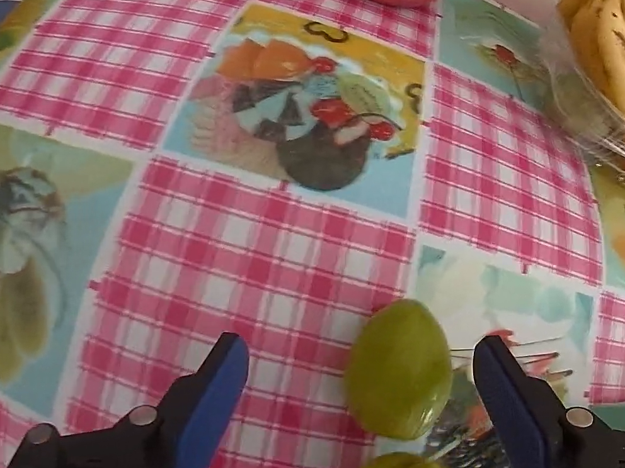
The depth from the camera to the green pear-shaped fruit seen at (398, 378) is 12.4 centimeters.
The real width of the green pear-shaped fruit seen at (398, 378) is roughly 3.8 centimeters.
